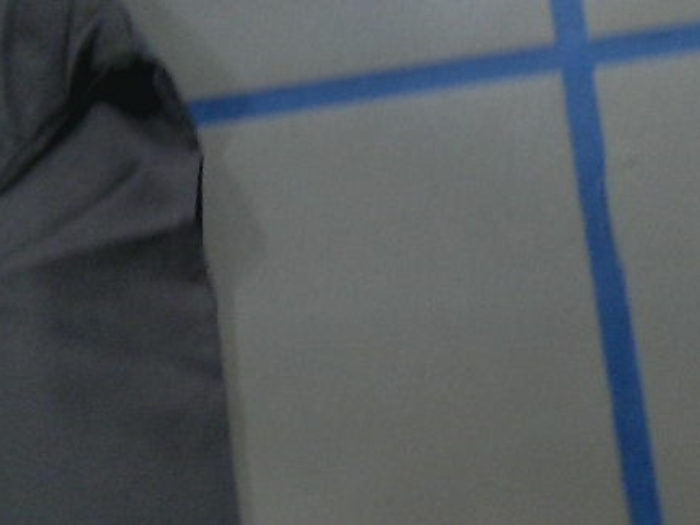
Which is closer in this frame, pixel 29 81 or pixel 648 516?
pixel 648 516

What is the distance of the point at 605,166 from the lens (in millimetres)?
238

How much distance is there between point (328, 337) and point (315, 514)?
0.056 metres

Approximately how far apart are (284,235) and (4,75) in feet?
0.383

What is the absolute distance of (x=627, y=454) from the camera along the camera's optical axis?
0.228 m

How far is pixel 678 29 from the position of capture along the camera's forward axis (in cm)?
23.9

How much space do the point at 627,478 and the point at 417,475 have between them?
2.47 inches

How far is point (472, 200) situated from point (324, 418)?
0.085 metres

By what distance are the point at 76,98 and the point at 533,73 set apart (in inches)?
5.95

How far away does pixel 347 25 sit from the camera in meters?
0.252

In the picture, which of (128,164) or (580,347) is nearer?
(580,347)

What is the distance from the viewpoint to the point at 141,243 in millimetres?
251

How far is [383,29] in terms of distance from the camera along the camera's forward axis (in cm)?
25.0

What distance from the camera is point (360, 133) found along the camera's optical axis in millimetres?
248

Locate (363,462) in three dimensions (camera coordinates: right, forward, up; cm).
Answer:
(0.4, 23.7, -6.3)

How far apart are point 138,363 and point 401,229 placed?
0.322 ft

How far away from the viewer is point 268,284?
24.7 cm

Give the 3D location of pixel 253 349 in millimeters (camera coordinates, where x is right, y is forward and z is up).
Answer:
(-32, 245, -29)

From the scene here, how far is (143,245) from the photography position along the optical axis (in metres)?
0.251

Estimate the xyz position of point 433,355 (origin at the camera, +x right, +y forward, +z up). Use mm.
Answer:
(26, 238, -30)
